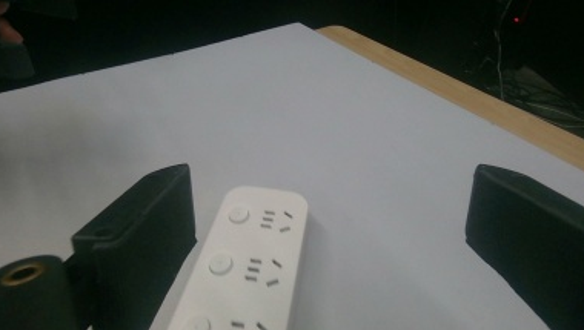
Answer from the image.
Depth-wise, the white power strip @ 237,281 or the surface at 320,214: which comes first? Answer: white power strip @ 237,281
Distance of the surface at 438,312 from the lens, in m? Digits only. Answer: 0.233
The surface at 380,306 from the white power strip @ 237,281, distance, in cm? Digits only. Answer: 10.3
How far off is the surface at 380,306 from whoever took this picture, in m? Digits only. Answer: 0.235
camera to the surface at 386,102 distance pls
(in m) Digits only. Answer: 0.437
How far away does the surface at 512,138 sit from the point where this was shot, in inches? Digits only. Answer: 15.2
